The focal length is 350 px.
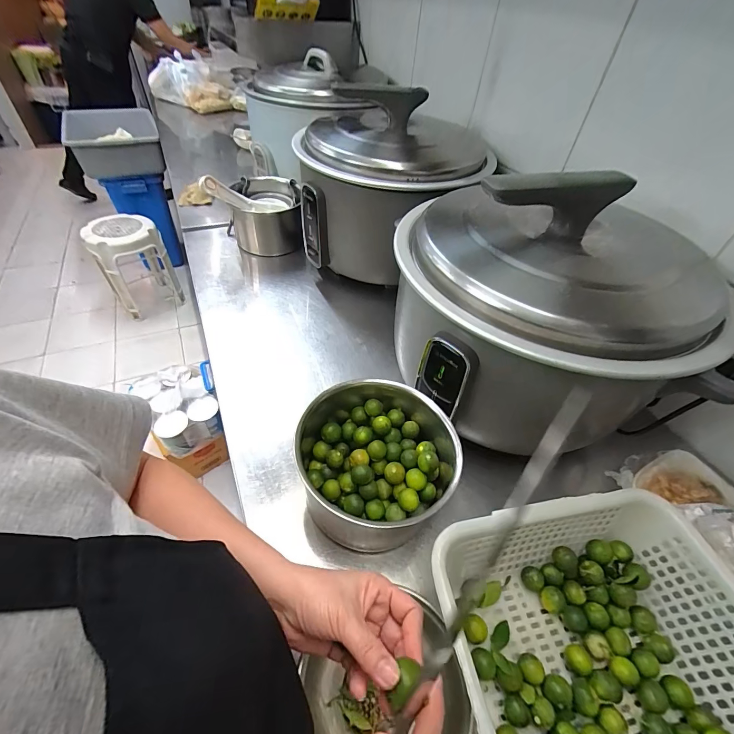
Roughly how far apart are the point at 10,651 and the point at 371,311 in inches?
26.68

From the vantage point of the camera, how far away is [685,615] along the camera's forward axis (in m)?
0.381

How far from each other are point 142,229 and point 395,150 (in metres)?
1.453

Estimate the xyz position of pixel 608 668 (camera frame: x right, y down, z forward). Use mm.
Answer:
(255, 319, 371)

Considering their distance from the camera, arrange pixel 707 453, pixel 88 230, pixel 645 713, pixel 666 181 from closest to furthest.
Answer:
pixel 645 713 → pixel 707 453 → pixel 666 181 → pixel 88 230

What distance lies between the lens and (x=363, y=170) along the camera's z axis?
0.641 meters

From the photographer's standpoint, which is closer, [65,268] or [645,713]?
[645,713]

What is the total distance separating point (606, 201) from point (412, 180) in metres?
0.330

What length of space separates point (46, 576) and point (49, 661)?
0.106ft

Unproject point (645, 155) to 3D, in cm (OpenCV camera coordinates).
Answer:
(51.5, -39.2, 65.2)

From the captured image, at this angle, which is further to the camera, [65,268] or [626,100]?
[65,268]

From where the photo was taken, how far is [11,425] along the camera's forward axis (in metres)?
0.174

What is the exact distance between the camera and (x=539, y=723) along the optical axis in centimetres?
33.6

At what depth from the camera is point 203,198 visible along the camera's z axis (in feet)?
3.268

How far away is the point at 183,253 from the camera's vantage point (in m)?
2.052

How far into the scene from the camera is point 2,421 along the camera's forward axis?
172 mm

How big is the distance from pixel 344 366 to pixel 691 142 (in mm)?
729

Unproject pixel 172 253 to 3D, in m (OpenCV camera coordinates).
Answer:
(-1.094, -0.638, 1.975)

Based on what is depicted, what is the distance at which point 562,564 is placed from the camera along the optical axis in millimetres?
419

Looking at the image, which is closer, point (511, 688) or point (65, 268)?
point (511, 688)

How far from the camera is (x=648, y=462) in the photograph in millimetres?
513

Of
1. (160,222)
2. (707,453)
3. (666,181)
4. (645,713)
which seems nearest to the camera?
(645,713)

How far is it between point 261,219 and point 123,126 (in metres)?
1.575
